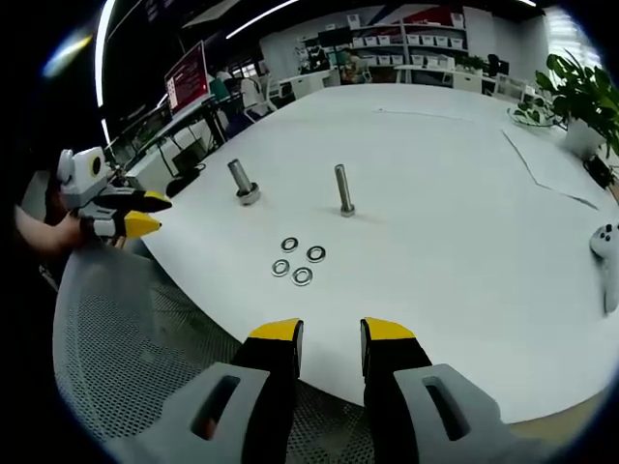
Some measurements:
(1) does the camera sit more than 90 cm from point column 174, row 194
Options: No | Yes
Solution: No
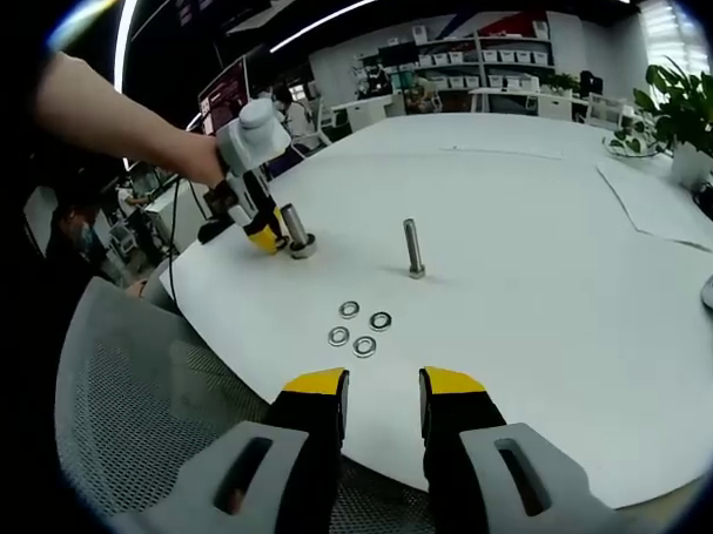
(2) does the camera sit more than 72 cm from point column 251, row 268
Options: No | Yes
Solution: No
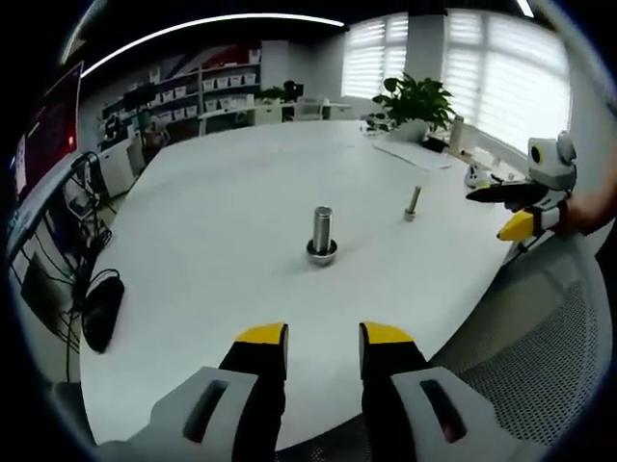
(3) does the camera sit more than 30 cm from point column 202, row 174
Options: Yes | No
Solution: Yes
